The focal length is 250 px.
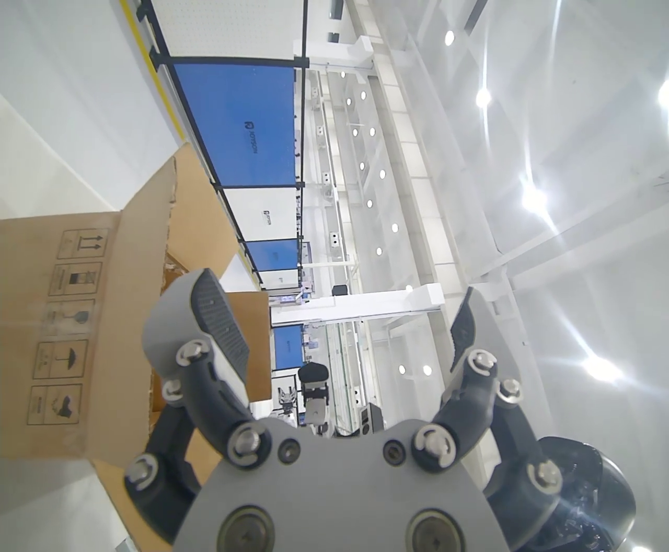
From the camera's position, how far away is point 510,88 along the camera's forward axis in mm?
3975

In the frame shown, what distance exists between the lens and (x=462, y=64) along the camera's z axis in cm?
476.1

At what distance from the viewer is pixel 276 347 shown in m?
6.433

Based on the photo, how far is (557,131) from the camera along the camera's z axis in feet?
11.297

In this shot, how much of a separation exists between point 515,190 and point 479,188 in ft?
2.555

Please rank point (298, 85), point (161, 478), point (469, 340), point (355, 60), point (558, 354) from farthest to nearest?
point (355, 60) → point (558, 354) → point (298, 85) → point (469, 340) → point (161, 478)

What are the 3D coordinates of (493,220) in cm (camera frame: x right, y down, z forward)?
(283.2, -103.4, 462.7)

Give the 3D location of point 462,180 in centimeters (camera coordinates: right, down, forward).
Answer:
(248.6, -196.6, 508.9)

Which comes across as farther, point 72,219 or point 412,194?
point 412,194

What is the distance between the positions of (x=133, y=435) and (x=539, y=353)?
525.4cm

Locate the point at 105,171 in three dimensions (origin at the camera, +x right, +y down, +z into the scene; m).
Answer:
(-1.245, -0.549, 1.239)

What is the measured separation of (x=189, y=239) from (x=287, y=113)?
2.327m

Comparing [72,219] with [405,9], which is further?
[405,9]

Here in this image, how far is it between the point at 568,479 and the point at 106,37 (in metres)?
2.484

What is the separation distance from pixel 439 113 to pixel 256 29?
16.620 ft

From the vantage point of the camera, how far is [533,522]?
53mm

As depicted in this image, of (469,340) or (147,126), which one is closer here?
(469,340)

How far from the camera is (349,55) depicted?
22.105 feet

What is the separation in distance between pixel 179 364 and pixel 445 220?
6180mm

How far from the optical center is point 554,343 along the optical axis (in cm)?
375.7

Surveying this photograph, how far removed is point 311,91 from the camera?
26.899 ft

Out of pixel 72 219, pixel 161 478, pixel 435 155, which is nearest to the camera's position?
pixel 161 478

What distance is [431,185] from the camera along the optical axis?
5884 millimetres
